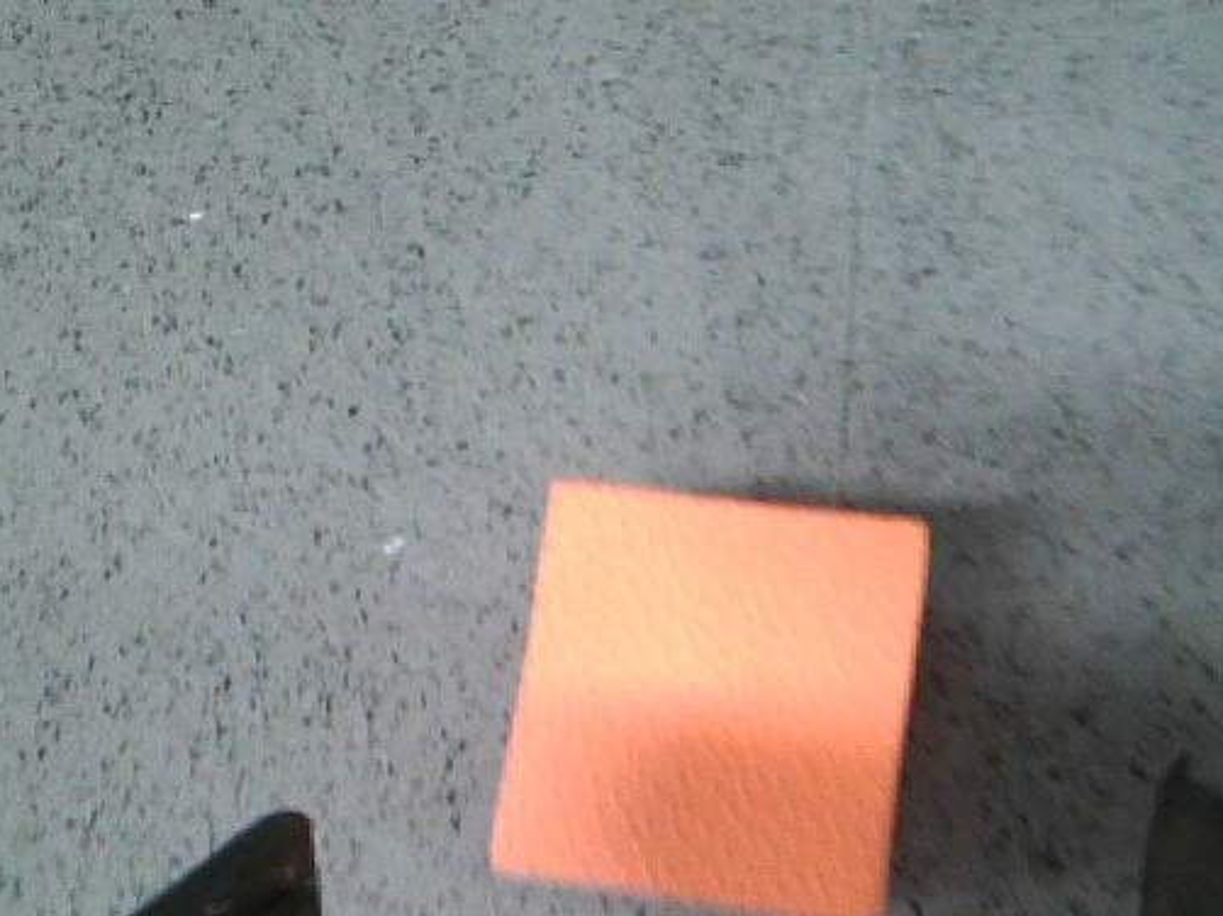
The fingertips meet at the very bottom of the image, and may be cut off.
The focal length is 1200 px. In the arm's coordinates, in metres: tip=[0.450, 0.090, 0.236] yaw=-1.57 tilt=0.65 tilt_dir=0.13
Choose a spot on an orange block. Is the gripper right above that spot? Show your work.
Orange block: at (710, 719)
Spot straight below the gripper: (779, 893)
Error right in the image ≈ -0.010 m
Error up in the image ≈ 0.026 m
Image right, in the arm's axes = (cos(yaw), sin(yaw)) = (cos(-1.57), sin(-1.57)) = (0.001, -1.000)
Image up, in the arm's axes = (-sin(yaw), cos(yaw)) = (1.000, 0.001)
Move = error right × image right + error up × image up = -0.010 × (0.001, -1.000) + 0.026 × (1.000, 0.001) = (0.026, 0.010) m
New position = tip + move = (0.450, 0.090) + (0.026, 0.010) = (0.476, 0.100) m
Distance to move = √(0.026² + 0.010²) = 0.028 m
Lined up (within 0.02 m)? 0.028 ≥ 0.02, so no
